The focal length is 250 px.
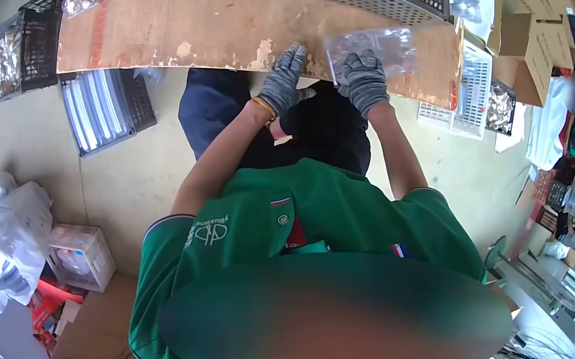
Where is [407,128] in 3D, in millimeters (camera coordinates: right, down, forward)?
(648, -267, 1182)

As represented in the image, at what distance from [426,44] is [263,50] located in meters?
0.470

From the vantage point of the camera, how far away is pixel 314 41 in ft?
1.588

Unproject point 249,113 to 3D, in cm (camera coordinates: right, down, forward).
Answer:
(-6.7, -11.7, 42.2)

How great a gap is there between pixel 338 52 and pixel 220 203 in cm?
41.1

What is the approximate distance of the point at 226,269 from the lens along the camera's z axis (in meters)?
0.219

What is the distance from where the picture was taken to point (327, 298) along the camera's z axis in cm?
19.1

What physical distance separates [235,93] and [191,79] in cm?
10.6

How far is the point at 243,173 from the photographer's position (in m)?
0.382

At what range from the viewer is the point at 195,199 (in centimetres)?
36.3

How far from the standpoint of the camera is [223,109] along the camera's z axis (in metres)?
0.489

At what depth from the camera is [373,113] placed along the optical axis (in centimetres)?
41.5

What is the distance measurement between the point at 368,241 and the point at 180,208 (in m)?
0.272

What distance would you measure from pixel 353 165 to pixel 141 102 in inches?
34.08

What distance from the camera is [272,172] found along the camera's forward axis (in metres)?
0.350

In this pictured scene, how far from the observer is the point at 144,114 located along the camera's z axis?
0.851m

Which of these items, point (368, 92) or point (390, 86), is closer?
point (368, 92)

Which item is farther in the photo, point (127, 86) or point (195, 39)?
point (127, 86)

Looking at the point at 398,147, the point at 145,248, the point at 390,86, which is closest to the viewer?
the point at 145,248

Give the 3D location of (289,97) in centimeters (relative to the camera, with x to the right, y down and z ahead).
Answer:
(0.3, -15.3, 44.3)

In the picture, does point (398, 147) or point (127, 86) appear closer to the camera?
point (398, 147)

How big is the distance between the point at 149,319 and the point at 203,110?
0.411m

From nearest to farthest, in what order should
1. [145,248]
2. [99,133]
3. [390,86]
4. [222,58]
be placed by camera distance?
[145,248] → [222,58] → [390,86] → [99,133]
